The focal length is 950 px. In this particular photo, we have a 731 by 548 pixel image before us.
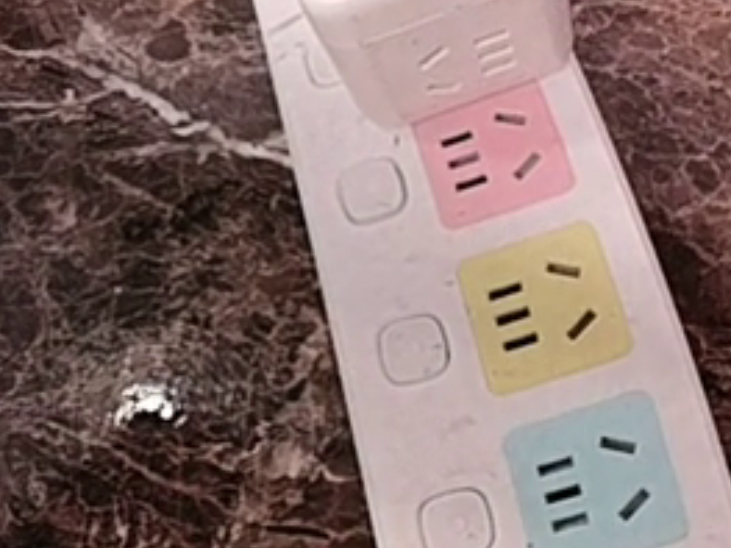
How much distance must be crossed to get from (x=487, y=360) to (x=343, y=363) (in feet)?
0.11

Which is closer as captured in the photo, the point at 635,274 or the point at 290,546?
the point at 635,274

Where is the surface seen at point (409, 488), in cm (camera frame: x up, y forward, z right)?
(-4.7, 20.8, 1.0)

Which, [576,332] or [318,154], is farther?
[318,154]

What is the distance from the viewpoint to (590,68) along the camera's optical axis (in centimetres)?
26.5

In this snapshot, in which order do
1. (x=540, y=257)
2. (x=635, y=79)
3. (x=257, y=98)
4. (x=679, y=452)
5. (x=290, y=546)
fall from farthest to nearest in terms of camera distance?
(x=257, y=98)
(x=635, y=79)
(x=290, y=546)
(x=540, y=257)
(x=679, y=452)

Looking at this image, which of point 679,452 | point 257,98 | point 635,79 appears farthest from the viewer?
point 257,98

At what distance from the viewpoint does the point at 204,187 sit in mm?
284

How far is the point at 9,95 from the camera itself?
318 millimetres

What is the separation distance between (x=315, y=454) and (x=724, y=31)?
0.17 meters

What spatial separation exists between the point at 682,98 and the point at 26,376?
209mm

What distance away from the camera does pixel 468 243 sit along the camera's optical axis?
0.736 ft

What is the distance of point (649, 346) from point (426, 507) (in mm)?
60

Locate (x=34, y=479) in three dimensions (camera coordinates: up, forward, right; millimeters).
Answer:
(-61, 263, -96)

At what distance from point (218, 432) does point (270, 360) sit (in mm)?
24

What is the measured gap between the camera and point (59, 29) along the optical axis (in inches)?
12.73

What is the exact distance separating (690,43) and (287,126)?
119mm

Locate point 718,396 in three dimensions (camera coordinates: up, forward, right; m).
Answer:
(-0.031, 0.226, 0.088)

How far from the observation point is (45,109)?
311 mm

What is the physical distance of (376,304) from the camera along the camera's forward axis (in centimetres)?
22.5

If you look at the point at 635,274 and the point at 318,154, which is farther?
the point at 318,154

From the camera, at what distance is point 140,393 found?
0.27 metres

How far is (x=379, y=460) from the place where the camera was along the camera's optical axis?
21.3 cm
